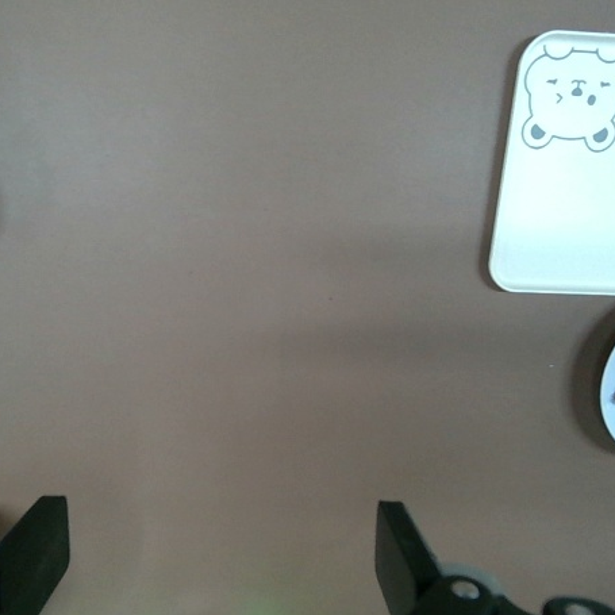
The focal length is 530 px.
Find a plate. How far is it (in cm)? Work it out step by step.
Location: (591, 206)
Opposite edges: (586, 294), (595, 34)
Size in pixels = sqrt((595 - 586)^2 + (294 - 34)^2) = 260 px
Real size ≈ 27.0 cm
Depth = focal length * real size / size in pixels = 530 * 27.0 / 260 = 55.0 cm
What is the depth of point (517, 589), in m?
0.699
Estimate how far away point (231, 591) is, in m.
0.678
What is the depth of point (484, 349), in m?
0.611
